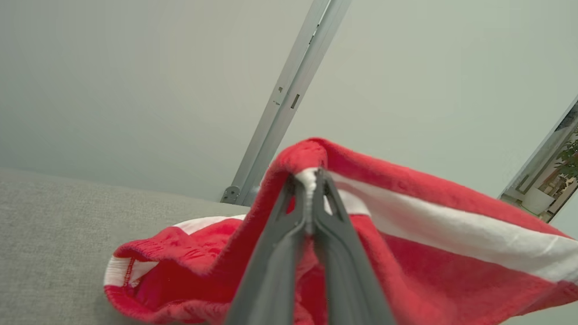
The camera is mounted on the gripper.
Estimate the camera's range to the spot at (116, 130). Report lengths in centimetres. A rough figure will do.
55 centimetres

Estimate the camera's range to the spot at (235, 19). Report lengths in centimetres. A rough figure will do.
53 centimetres

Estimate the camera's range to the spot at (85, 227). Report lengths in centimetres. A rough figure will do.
26 centimetres

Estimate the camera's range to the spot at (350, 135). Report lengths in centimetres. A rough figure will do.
76 centimetres

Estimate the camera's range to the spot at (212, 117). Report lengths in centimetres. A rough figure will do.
61 centimetres

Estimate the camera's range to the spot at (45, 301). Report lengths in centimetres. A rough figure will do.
19 centimetres

